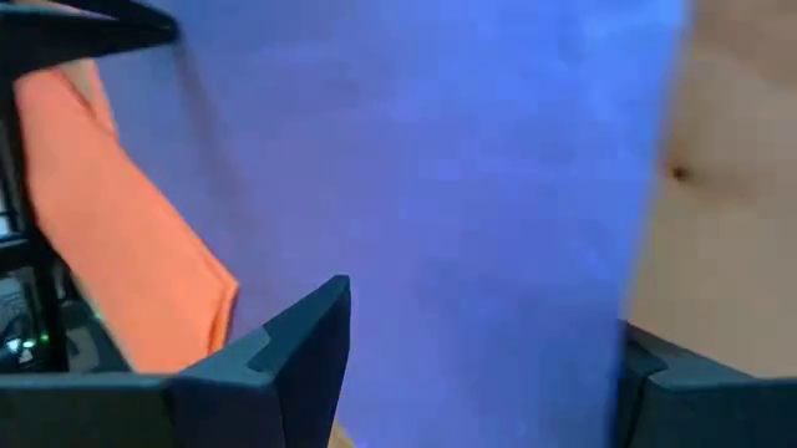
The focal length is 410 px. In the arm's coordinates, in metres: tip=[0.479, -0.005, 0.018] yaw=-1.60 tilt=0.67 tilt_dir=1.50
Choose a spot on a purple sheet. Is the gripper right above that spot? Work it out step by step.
Purple sheet: pixel (396, 142)
Going straight down, the gripper lands at: (472, 271)
Offset right in the image ~ -0.028 m
Offset up in the image ~ 0.037 m
Image right, in the arm's axes = (cos(yaw), sin(yaw)) = (cos(-1.60), sin(-1.60)) = (-0.029, -1.000)
Image up, in the arm's axes = (-sin(yaw), cos(yaw)) = (1.000, -0.029)
Move = offset right * image right + offset up * image up = -0.028 * (-0.029, -1.000) + 0.037 * (1.000, -0.029) = (0.038, 0.027) m
Target = tip + move = (0.479, -0.005) + (0.038, 0.027) = (0.517, 0.022) m
Distance to move = sqrt(0.038**2 + 0.027**2) = 0.047 m
Lined up (within 0.02 m)? 0.047 >= 0.02, so no
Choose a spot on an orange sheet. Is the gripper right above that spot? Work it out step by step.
Orange sheet: pixel (162, 288)
Going straight down, the gripper lands at: (472, 271)
Offset right in the image ~ -0.230 m
Offset up in the image ~ -0.078 m
Image right, in the arm's axes = (cos(yaw), sin(yaw)) = (cos(-1.60), sin(-1.60)) = (-0.029, -1.000)
Image up, in the arm's axes = (-sin(yaw), cos(yaw)) = (1.000, -0.029)
Move = offset right * image right + offset up * image up = -0.230 * (-0.029, -1.000) + (-0.078) * (1.000, -0.029) = (-0.071, 0.232) m
Target = tip + move = (0.479, -0.005) + (-0.071, 0.232) = (0.408, 0.227) m
Distance to move = sqrt((-0.071)**2 + 0.232**2) = 0.243 m
Lined up (within 0.02 m)? 0.243 >= 0.02, so no
